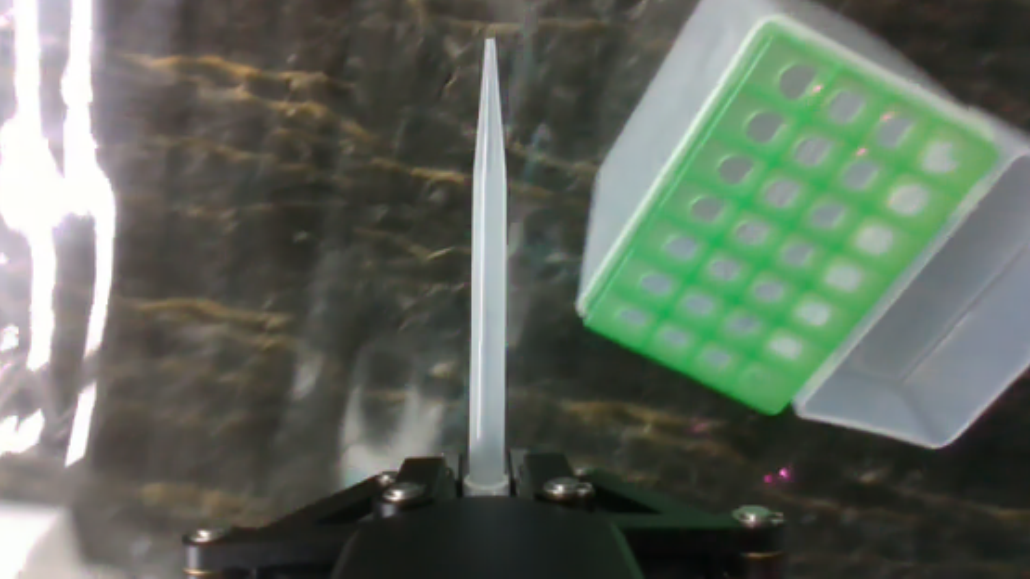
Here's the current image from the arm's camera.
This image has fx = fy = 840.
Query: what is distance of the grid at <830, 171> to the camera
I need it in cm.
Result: Approx. 27.1 centimetres.
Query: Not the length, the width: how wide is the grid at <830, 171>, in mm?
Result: Approx. 85 millimetres.
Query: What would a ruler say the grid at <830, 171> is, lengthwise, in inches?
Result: Approx. 4.8 inches.
